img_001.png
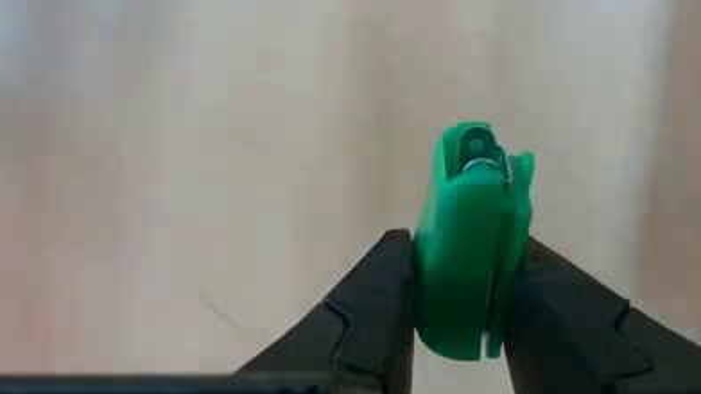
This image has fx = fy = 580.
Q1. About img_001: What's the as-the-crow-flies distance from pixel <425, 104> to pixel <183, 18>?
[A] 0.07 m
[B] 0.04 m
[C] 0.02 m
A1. [A]

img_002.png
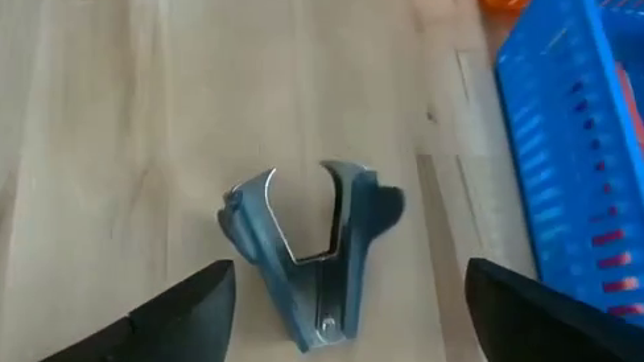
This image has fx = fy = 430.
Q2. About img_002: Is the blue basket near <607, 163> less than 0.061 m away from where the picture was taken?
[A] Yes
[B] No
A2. [B]

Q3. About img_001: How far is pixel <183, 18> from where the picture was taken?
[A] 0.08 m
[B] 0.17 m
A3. [B]

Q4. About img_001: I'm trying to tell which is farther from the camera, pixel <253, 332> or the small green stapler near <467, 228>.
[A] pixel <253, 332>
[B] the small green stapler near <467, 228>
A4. [A]

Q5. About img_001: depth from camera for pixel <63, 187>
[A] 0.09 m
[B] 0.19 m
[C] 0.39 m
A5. [B]

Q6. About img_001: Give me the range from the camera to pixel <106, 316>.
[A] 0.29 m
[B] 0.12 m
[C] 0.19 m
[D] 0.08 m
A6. [C]

